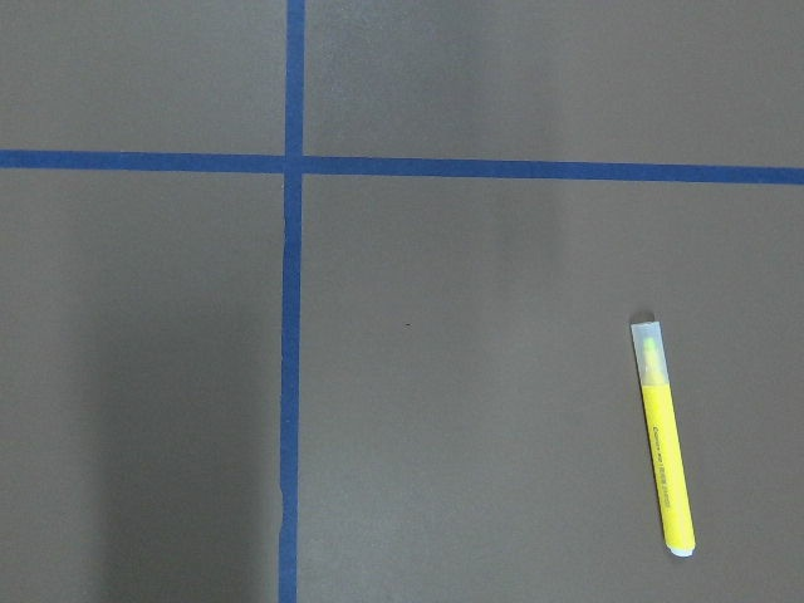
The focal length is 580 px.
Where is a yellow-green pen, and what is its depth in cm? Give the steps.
Pixel: (665, 434)
Edges: (644, 322), (682, 557)
Span in pixels = √((682 - 644)² + (557 - 322)²) = 238 px
Actual span ≈ 13.8 cm
Depth = focal length · actual span / span in pixels = 580 · 13.8 / 238 = 33.6 cm
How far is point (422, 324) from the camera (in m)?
0.33
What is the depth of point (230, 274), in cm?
32.5
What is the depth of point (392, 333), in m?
0.33
